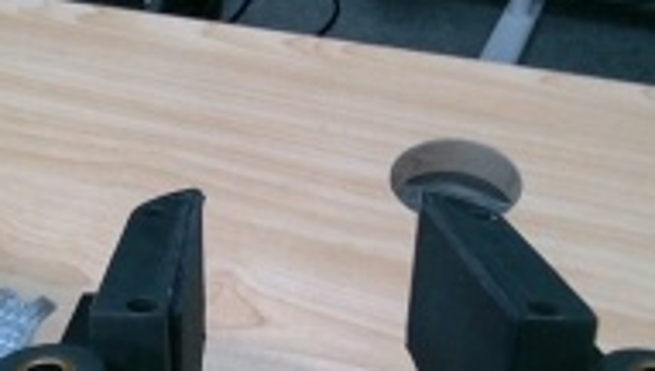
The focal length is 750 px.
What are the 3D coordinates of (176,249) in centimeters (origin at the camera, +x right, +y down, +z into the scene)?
(-1.8, 0.8, 8.8)

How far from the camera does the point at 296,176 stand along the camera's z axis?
29.7 cm

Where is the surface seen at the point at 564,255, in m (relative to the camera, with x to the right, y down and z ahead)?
(0.080, 0.024, 0.264)

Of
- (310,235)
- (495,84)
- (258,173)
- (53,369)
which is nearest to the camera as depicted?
(53,369)

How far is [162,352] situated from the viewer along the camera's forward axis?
0.073 metres

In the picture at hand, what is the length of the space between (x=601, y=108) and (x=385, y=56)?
97 millimetres

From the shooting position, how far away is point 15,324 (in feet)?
0.763

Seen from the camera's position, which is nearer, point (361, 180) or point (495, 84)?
point (361, 180)

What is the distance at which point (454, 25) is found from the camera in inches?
61.51

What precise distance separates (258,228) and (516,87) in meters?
0.136

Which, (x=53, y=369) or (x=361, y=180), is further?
(x=361, y=180)

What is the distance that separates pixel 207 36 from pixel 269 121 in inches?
3.15

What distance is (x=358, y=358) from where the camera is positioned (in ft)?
0.760

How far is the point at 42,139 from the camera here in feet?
1.046

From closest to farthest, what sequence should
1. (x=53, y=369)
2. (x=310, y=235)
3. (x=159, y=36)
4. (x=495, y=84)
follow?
(x=53, y=369)
(x=310, y=235)
(x=495, y=84)
(x=159, y=36)

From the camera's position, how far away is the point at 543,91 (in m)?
0.335

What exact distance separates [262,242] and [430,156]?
0.080 m

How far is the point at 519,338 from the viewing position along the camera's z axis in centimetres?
7.6

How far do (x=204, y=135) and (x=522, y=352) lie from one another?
254 millimetres

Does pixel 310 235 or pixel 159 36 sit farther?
pixel 159 36

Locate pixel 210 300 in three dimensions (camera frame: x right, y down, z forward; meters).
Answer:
(-0.040, 0.039, 0.250)

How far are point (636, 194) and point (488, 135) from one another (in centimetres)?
5.9

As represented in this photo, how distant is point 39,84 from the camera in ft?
1.151
